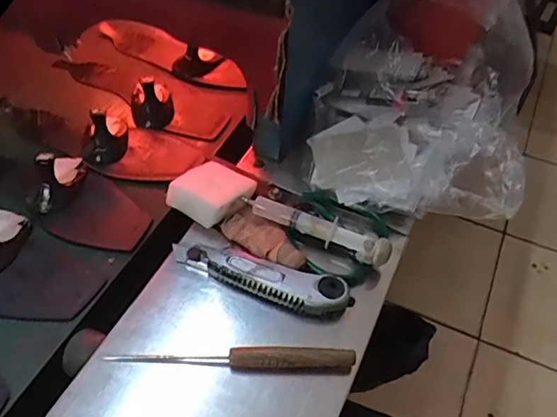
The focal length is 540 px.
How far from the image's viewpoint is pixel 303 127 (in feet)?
1.990

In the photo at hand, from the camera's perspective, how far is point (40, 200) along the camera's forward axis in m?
0.557

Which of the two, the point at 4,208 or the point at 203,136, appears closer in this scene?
the point at 4,208

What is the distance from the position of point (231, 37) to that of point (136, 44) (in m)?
0.329

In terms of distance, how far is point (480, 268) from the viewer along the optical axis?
153.1cm

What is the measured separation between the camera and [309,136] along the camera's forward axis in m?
0.613

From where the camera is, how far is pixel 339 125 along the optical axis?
1.960 feet

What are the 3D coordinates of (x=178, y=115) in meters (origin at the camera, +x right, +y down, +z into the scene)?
(-0.125, -0.117, 0.677)

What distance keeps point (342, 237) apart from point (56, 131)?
1.241 ft

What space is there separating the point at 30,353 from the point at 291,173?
1.017 feet

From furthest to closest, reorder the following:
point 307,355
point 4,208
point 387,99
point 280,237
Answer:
point 387,99, point 4,208, point 280,237, point 307,355

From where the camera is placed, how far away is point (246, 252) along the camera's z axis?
1.622ft

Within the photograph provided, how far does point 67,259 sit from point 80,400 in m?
0.156

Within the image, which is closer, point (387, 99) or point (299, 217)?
point (299, 217)

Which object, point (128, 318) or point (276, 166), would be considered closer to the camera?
point (128, 318)

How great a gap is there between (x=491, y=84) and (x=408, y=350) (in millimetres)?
419

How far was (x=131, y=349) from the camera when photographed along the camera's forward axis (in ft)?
1.432

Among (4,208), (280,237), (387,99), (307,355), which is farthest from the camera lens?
(387,99)

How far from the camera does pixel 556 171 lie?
1831 millimetres

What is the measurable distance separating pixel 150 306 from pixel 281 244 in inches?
5.04

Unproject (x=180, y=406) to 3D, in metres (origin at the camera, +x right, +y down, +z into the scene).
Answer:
(-0.074, 0.150, 0.404)

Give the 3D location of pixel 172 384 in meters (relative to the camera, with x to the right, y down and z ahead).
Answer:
(-0.083, 0.138, 0.417)

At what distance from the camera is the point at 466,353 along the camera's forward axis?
1407 mm
